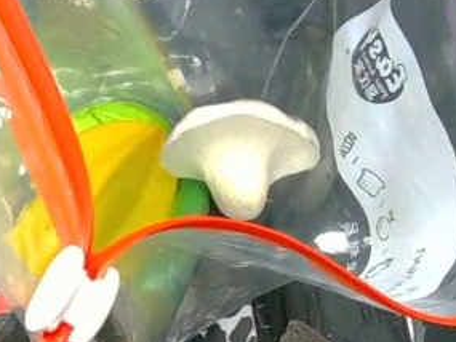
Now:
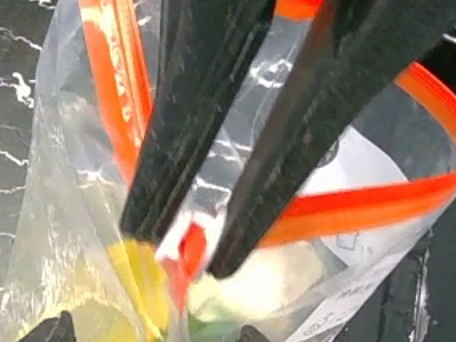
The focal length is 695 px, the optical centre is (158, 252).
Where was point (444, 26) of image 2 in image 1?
moved
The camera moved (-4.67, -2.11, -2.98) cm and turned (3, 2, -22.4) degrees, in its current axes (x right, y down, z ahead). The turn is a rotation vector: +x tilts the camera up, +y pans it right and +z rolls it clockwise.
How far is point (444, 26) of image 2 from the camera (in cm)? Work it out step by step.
Match in image 1: it moved, so can't triangulate
Depth by eye ≈ 9.5 cm
